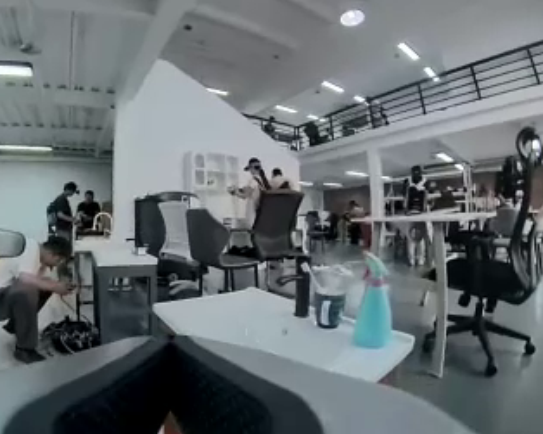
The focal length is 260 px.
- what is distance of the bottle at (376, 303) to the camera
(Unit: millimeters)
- Roughly 588 millimeters.
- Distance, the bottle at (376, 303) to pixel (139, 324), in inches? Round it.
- Around 73 inches, point to point.
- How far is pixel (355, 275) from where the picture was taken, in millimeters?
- I'd say 3466 millimeters.
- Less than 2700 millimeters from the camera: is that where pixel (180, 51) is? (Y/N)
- N
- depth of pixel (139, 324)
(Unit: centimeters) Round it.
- That's 180 centimeters.
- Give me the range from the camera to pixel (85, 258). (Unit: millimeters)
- About 2127 millimeters.
